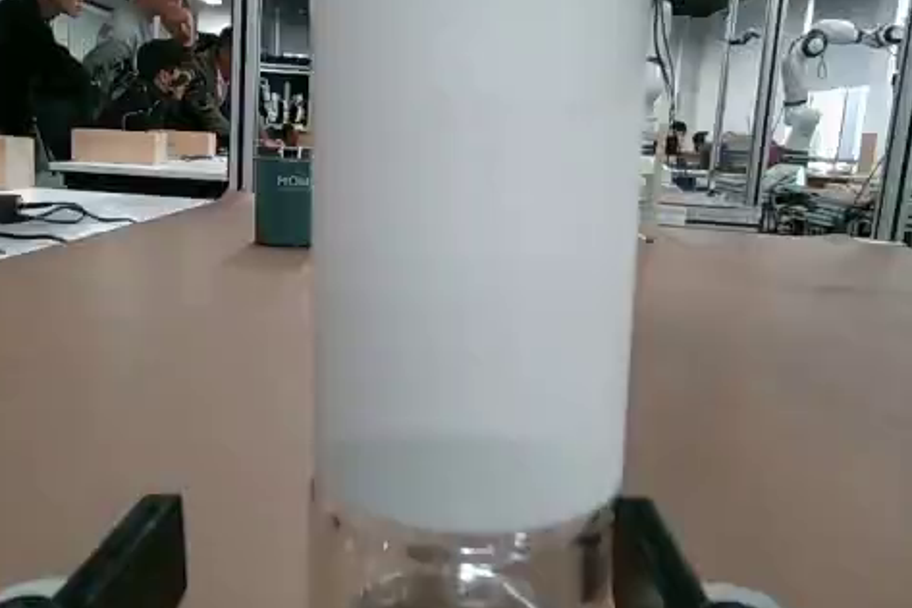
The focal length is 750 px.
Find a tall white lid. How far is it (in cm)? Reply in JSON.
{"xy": [477, 138], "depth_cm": 11.3}
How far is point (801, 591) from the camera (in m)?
0.241
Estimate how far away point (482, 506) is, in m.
0.122
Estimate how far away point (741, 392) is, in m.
0.440
